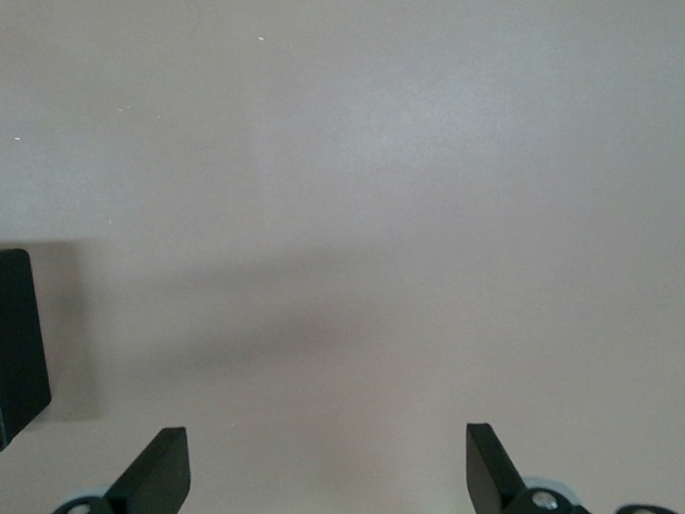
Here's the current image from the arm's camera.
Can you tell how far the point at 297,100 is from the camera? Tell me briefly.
0.594 meters.

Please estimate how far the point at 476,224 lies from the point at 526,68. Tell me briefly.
About 0.201 meters, straight-line.

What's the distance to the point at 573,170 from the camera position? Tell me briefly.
Estimated at 0.595 meters.

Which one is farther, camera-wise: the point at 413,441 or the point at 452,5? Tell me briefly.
The point at 413,441, I'd say.

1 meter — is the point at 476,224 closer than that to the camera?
yes

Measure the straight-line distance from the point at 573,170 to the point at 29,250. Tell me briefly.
About 0.720 meters, straight-line.

